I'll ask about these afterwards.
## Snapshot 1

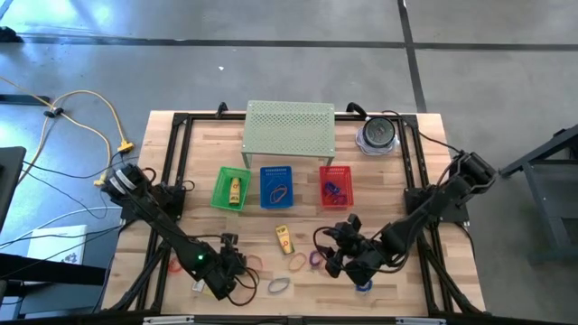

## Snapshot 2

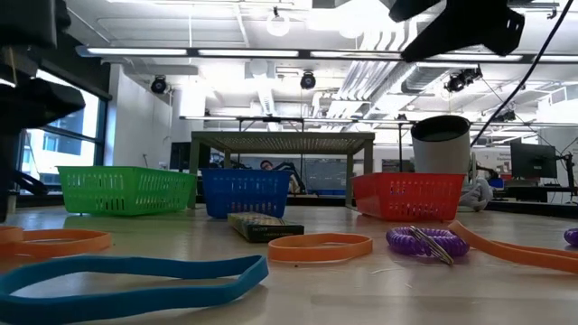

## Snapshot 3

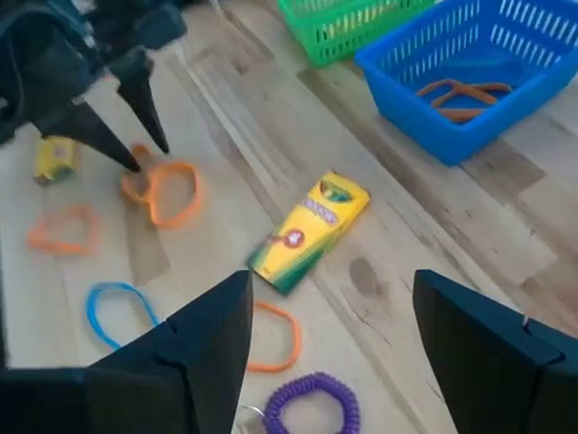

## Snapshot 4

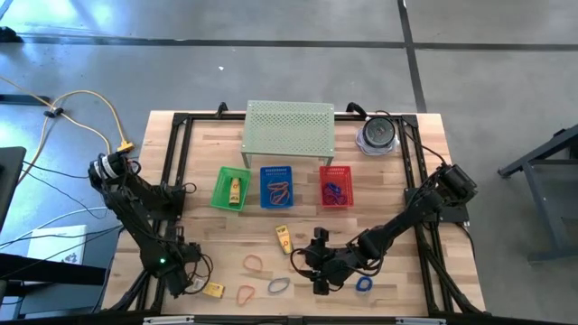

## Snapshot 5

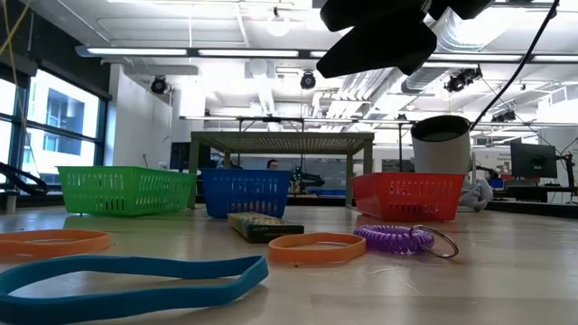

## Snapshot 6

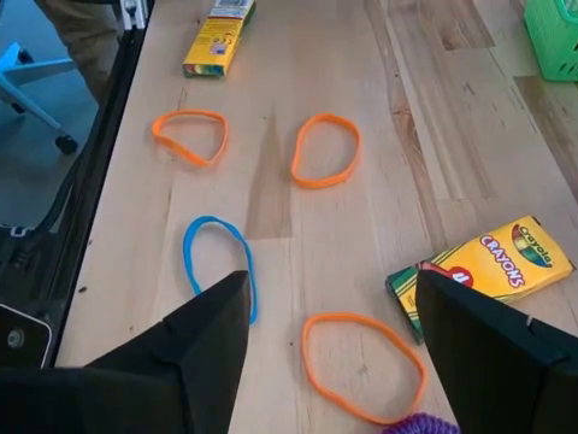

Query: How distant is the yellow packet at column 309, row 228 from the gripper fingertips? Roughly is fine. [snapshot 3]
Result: 0.17 meters.
